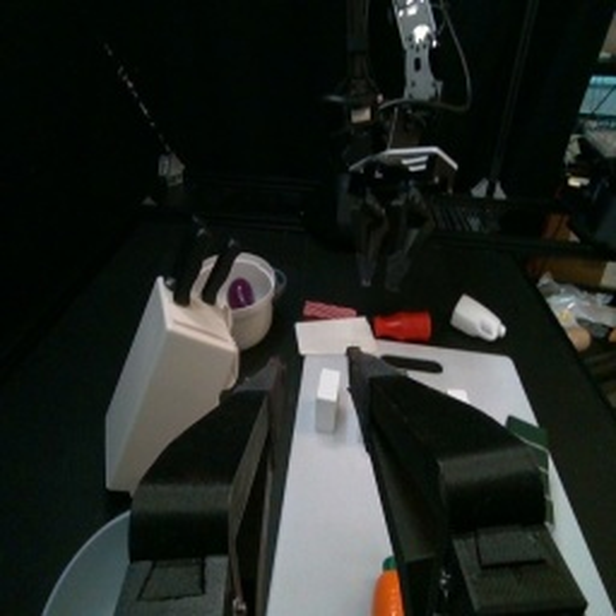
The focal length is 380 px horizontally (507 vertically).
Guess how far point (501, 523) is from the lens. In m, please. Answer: About 0.072 m from the camera.
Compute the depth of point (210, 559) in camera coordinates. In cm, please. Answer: I'd say 6.9 cm.
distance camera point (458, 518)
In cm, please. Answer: About 7.2 cm from the camera.
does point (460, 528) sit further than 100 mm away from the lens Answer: no
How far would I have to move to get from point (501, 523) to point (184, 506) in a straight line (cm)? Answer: Around 6.0 cm, point to point.
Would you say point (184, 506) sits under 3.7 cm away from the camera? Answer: no
